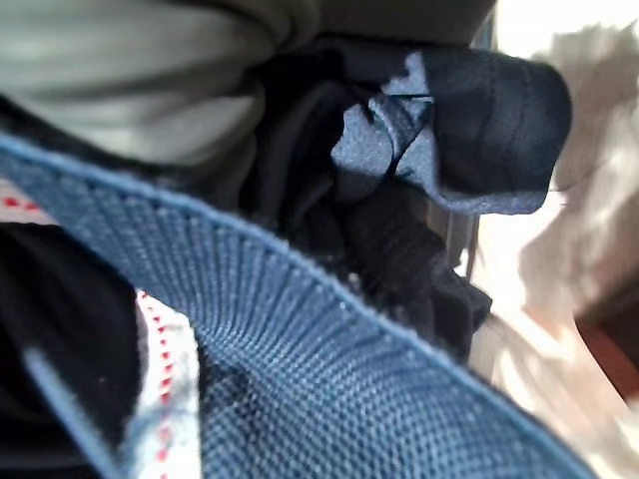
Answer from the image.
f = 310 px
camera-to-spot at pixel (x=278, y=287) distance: 5.7 centimeters.
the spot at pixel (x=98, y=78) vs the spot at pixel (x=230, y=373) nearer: The spot at pixel (x=98, y=78).
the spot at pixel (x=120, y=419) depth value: 6.2 centimeters.
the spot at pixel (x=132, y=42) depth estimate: 4.2 centimeters.
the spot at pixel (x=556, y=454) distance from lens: 4.9 centimeters.
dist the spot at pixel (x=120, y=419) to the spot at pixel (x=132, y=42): 6.5 centimeters.
